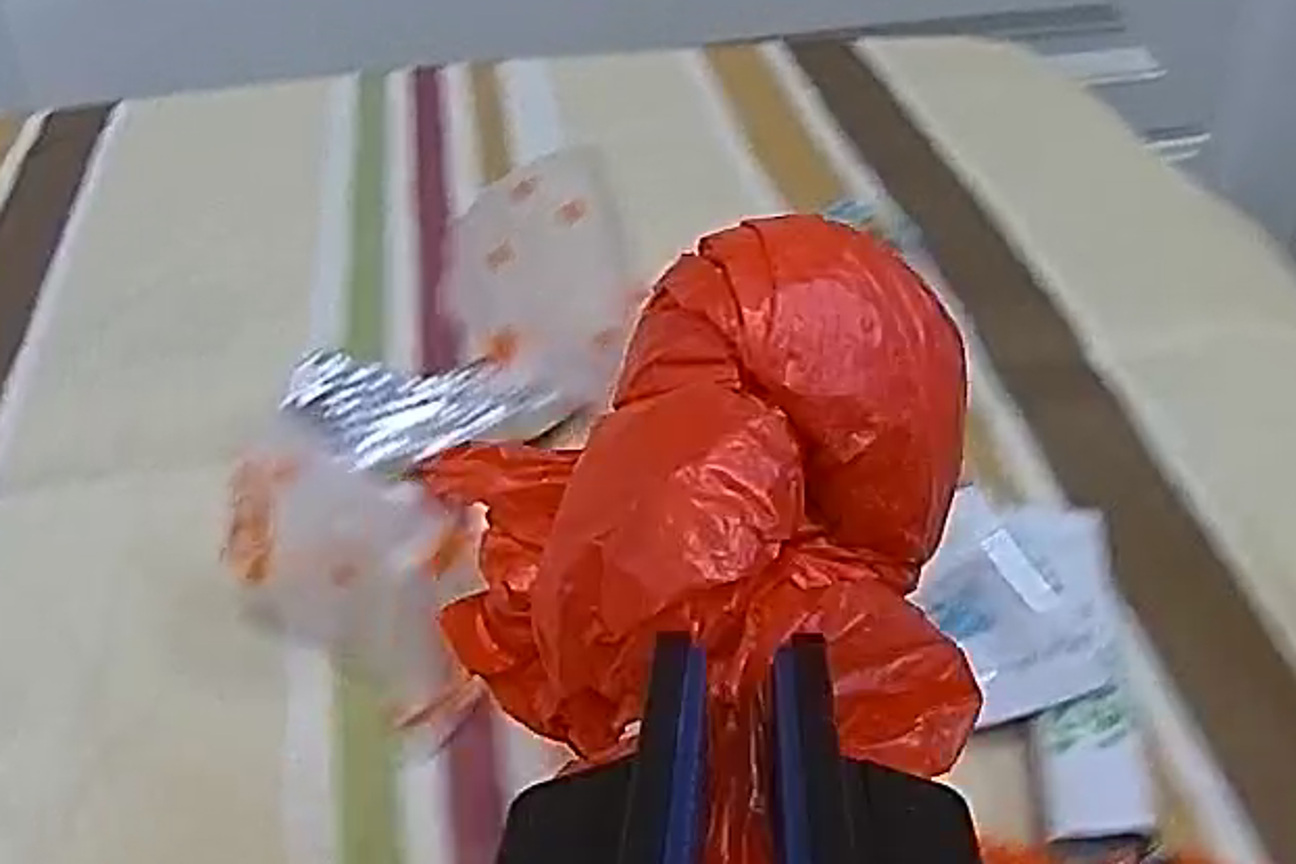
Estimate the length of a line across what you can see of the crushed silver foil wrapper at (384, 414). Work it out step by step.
True span ~ 6.0 cm
Edge pixels: (281, 406), (553, 429)
Span in the image = sqrt((553 - 281)**2 + (429 - 406)**2) = 273 px
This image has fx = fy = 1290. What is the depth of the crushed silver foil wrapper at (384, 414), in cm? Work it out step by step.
Distance from the camera = focal length * true span / span in the image = 1290 * 6.0 / 273 = 28.4 cm
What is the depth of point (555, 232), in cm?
26.4
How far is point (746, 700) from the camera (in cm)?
11.4
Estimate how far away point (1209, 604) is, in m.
0.254
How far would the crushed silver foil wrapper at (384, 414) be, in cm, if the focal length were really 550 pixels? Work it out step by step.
Distance from the camera = focal length * true span / span in the image = 550 * 6.0 / 273 = 12.1 cm
